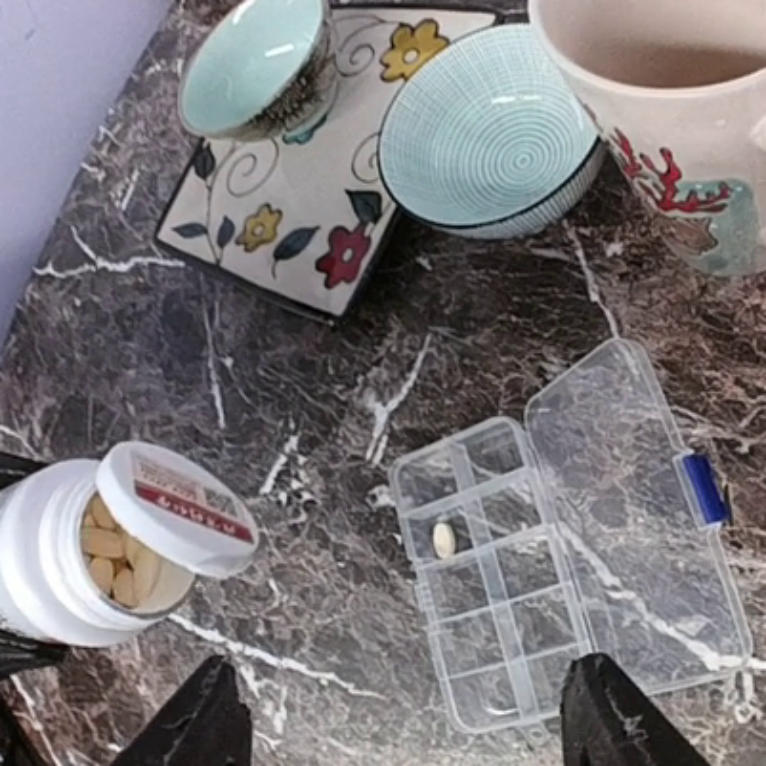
A laser rangefinder at the camera fires one pulse that strikes both the lid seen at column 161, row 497 and the patterned mug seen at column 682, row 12. Does the reflection off the lid come back earlier?

Yes.

If you stood in front of the camera looking at it, would the patterned mug be on your left?

Yes.

To focus on the patterned mug instead of the lid, should a photographer set the lens farther or nearer?

Farther.

Which side of the lid would I tap, right or left as seen in the image, to move it closer to the patterned mug?

Left.

Which direction in the camera image, right or left, would you advise sending the gripper so it ends up nearer the lid?

Left.

